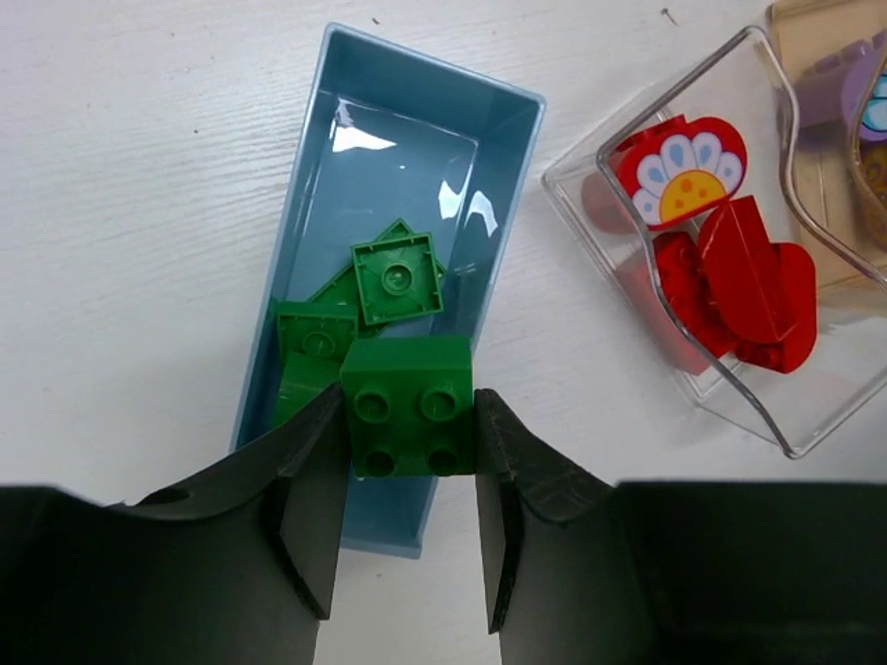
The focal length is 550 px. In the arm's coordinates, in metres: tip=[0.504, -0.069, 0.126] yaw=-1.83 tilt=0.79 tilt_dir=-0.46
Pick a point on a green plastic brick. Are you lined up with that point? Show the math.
Green plastic brick: at (408, 388)
Spot straight below the gripper: (413, 399)
Error right in the image ≈ -0.004 m
Error up in the image ≈ 0.007 m
Image right, in the arm's axes = (cos(yaw), sin(yaw)) = (cos(-1.83), sin(-1.83)) = (-0.256, -0.967)
Image up, in the arm's axes = (-sin(yaw), cos(yaw)) = (0.967, -0.256)
Move = error right × image right + error up × image up = -0.004 × (-0.256, -0.967) + 0.007 × (0.967, -0.256) = (0.008, 0.002) m
Target = tip + move = (0.504, -0.069) + (0.008, 0.002) = (0.512, -0.067) m
Length of the move = √(0.008² + 0.002²) = 0.008 m
Lined up (within 0.02 m)? 0.008 < 0.02, so yes
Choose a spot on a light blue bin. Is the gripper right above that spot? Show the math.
Light blue bin: at (420, 139)
Spot straight below the gripper: (413, 399)
Error right in the image ≈ 0.020 m
Error up in the image ≈ 0.093 m
Image right, in the arm's axes = (cos(yaw), sin(yaw)) = (cos(-1.83), sin(-1.83)) = (-0.256, -0.967)
Image up, in the arm's axes = (-sin(yaw), cos(yaw)) = (0.967, -0.256)
Move = error right × image right + error up × image up = 0.020 × (-0.256, -0.967) + 0.093 × (0.967, -0.256) = (0.085, -0.043) m
Target = tip + move = (0.504, -0.069) + (0.085, -0.043) = (0.589, -0.112) m
Length of the move = √(0.085² + (-0.043)²) = 0.095 m
Lined up (within 0.02 m)? 0.095 ≥ 0.02, so no
